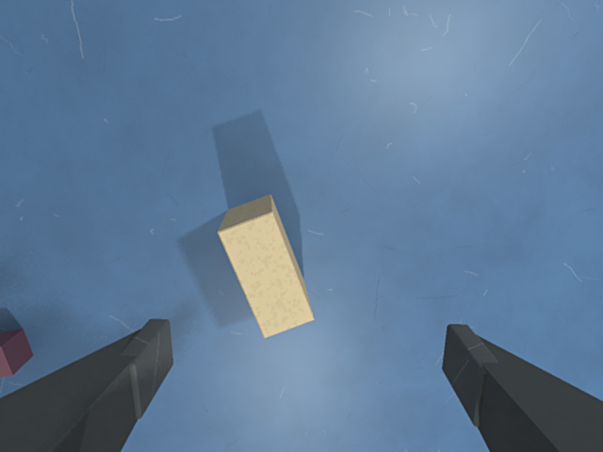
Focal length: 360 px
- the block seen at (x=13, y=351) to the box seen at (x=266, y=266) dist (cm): 19
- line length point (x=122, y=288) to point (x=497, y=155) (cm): 29
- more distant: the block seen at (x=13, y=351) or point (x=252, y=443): point (x=252, y=443)
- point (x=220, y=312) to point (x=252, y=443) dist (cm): 12
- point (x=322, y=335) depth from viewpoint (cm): 28
